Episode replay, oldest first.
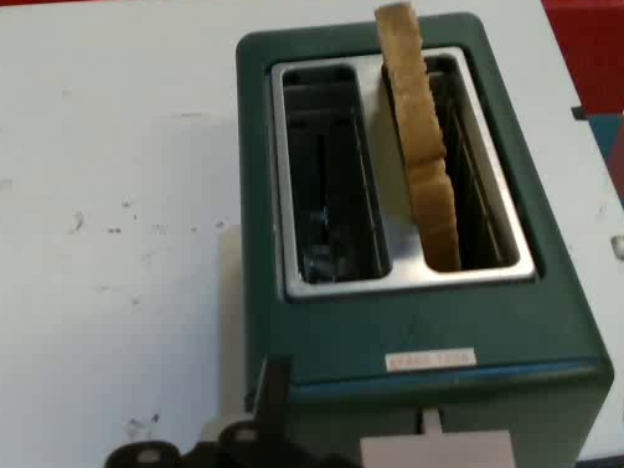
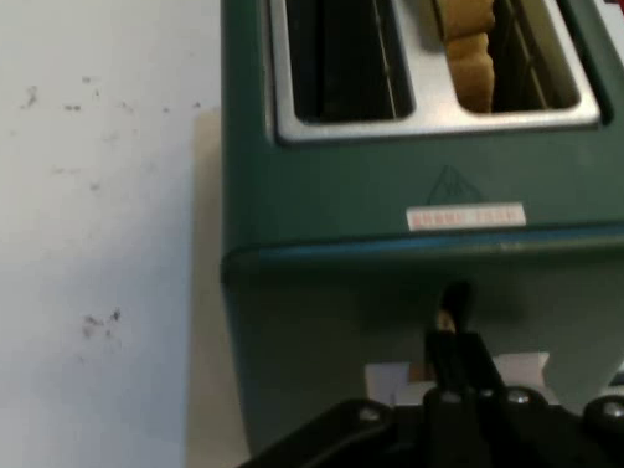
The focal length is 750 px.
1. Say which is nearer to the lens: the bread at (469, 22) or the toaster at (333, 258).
the toaster
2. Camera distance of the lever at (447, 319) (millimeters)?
206 millimeters
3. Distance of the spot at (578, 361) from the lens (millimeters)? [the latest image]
236 millimeters
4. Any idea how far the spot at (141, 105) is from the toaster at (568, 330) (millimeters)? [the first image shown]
423 millimeters
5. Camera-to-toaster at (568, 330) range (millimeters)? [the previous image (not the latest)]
254 millimeters
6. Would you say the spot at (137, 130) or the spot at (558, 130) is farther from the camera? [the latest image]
the spot at (137, 130)
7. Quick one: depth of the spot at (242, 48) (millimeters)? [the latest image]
230 millimeters
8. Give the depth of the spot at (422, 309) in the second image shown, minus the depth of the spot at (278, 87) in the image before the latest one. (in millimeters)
-143 millimeters
